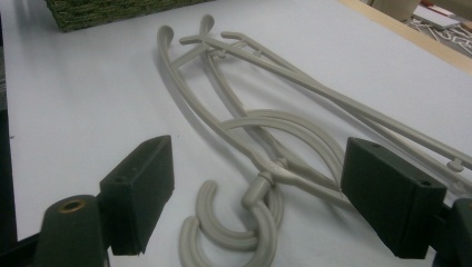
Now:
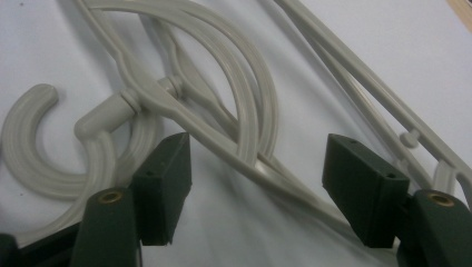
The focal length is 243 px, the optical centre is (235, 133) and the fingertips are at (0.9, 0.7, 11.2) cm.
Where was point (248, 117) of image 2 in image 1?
[340, 173]
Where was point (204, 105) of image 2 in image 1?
[303, 172]
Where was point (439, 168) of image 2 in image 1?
out of view
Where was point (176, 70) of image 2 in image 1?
[281, 154]
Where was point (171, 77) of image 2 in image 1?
[279, 159]
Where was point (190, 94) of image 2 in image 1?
[294, 167]
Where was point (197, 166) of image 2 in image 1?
[313, 214]
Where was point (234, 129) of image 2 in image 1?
[331, 184]
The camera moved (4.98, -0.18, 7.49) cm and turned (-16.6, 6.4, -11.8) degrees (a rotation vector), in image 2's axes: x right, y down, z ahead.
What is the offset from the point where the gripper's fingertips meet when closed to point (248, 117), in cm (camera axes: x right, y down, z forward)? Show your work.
Same point in image 1: (340, 173)
Lens distortion: small
Without the rotation = (340, 173) rotated by (16.6, -6.4, 11.8) degrees = (305, 119)
Shift in x = 305 − 248 = 57 px
Pixels from centre = 305 − 235 = 70 px
Depth = (focal length × move right − pixels from centre × move ahead) / shift = (243 × 4.98 − 70 × 7.49) / 57 = (1210.14 − 524.3) / 57 = 685.84 / 57 = 12.0 cm
Right of the camera = (x − centre x) × depth / focal length = (248 − 235) × 12.0 / 243 = 0.6 cm
Down from the camera = (y − centre y) × depth / focal length = (117 − 133) × 12.0 / 243 = -0.8 cm
From the fingertips = (right, down, depth) − fingertips = (0.6, -0.8, 12.0) − (0.9, 0.7, 11.2) = (-0.3, -1.5, 0.8) cm
Would closing now pinch that exact spot? maybe
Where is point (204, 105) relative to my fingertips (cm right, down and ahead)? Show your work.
Same point in image 1: (303, 172)
Lens distortion: small
Without the rotation = (303, 172) rotated by (16.6, -6.4, 11.8) degrees = (272, 111)
Shift in x = 272 − 204 = 68 px
Pixels from centre = 272 − 235 = 37 px
Depth = (focal length × move right − pixels from centre × move ahead) / shift = (243 × 4.98 − 37 × 7.49) / 68 = (1210.14 − 277.13) / 68 = 933.01 / 68 = 13.7 cm
Right of the camera = (x − centre x) × depth / focal length = (204 − 235) × 13.7 / 243 = -1.7 cm
Down from the camera = (y − centre y) × depth / focal length = (105 − 133) × 13.7 / 243 = -1.6 cm
From the fingertips = (right, down, depth) − fingertips = (-1.7, -1.6, 13.7) − (0.9, 0.7, 11.2) = (-2.6, -2.3, 2.5) cm
Would closing now pinch that exact spot? no
